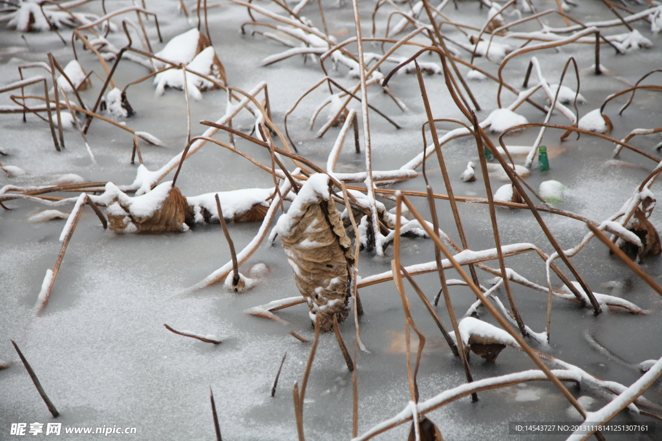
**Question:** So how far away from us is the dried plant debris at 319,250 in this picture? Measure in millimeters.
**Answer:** 1133mm

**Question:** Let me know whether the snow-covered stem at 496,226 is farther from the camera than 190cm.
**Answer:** No

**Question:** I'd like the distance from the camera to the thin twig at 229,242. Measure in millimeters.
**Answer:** 1210mm

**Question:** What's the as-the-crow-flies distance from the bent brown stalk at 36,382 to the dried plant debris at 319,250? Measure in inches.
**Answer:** 20.8in

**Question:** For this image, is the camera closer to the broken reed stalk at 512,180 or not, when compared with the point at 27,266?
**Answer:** Yes

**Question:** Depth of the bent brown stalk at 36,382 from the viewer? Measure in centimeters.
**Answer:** 103.3cm

